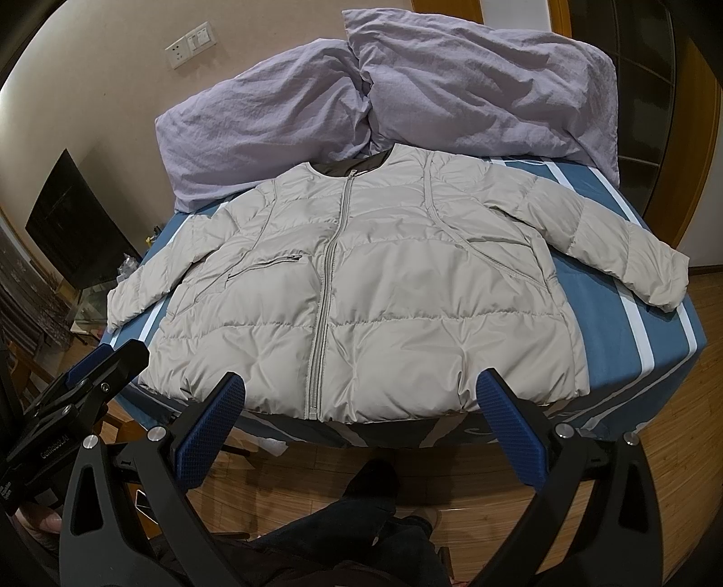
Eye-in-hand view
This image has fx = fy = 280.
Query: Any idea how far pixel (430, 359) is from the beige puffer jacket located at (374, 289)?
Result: 0.098 meters
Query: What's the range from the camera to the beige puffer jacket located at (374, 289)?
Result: 0.293 meters
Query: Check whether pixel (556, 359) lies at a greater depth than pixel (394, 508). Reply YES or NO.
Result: NO
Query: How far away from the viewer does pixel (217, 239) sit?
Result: 0.460 meters
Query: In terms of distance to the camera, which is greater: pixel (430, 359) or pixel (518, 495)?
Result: Pixel (518, 495)
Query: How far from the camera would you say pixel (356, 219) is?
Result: 0.392 meters
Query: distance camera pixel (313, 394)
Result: 0.247 meters
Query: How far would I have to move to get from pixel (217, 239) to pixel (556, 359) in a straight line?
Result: 0.535 meters
